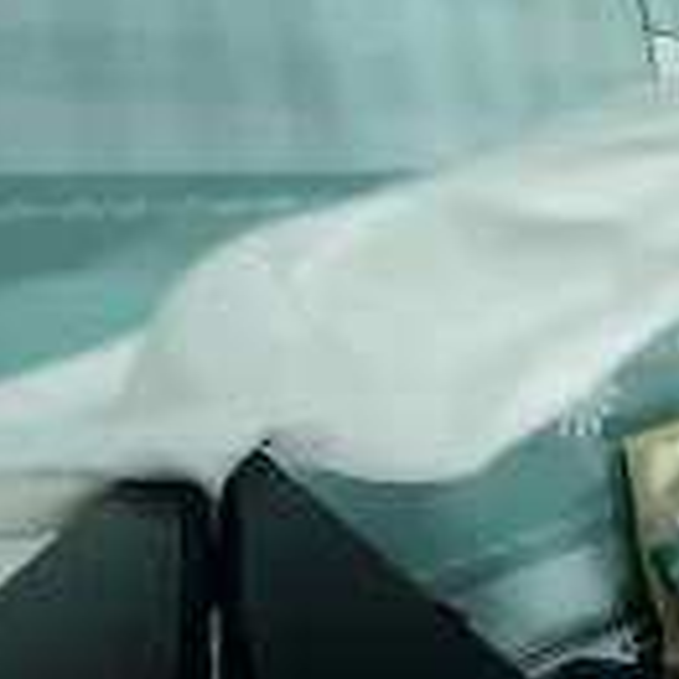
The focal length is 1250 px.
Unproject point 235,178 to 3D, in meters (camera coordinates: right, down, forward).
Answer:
(-0.055, -0.086, 0.664)

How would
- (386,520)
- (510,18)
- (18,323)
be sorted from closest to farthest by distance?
(18,323) → (386,520) → (510,18)

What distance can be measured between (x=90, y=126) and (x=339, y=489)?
235mm

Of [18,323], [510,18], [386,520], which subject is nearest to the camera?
[18,323]

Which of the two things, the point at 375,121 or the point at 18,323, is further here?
the point at 375,121

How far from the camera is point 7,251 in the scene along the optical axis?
1.824 feet

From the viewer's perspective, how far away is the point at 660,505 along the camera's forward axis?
34.25 inches

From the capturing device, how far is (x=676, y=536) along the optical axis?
0.86 metres

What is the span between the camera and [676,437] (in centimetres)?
89.4

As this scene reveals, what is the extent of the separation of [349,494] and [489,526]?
0.12m

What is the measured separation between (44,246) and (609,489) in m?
0.46

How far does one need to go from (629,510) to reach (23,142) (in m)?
0.51

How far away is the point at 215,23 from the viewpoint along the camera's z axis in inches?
26.56

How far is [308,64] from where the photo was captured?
721mm

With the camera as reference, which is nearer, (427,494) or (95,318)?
(95,318)

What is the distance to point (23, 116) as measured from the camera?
0.58 meters

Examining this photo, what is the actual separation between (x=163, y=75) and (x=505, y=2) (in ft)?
1.06

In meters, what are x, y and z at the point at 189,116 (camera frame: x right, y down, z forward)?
(-0.079, -0.118, 0.649)

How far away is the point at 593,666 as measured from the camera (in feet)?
2.55

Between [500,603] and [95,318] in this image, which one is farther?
[500,603]

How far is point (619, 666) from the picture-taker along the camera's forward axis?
776 millimetres

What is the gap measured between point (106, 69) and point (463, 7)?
0.31 meters

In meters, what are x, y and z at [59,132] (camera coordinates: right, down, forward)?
(-0.134, -0.100, 0.588)
